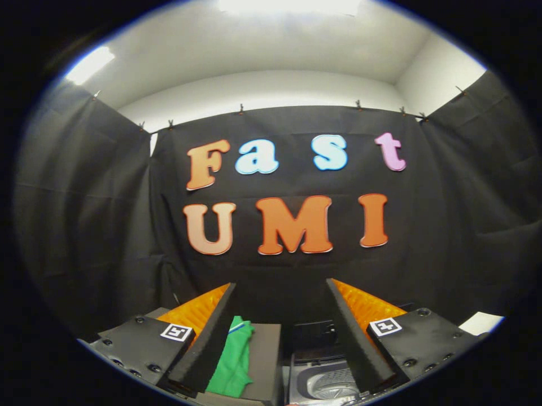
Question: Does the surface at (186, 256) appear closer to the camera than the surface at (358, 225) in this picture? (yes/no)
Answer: No

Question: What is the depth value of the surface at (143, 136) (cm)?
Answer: 102.0

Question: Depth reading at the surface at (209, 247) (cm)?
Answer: 100.0

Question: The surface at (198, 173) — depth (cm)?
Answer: 107.7

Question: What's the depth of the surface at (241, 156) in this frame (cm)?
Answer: 106.1

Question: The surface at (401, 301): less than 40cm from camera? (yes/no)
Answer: No

